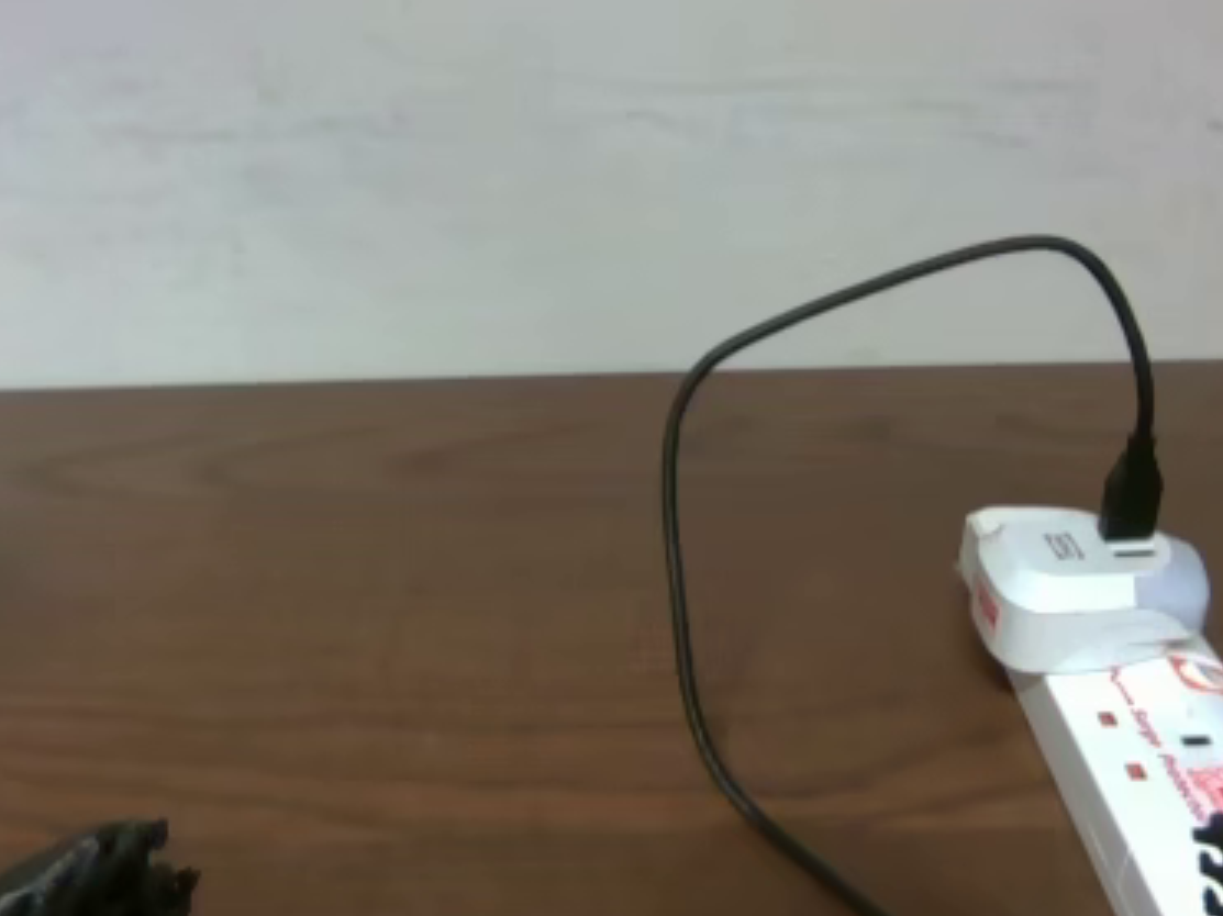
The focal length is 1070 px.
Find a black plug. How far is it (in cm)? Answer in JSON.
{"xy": [1129, 512], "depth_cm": 33.9}
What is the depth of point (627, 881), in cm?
30.1
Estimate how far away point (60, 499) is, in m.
0.51
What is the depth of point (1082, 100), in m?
0.54
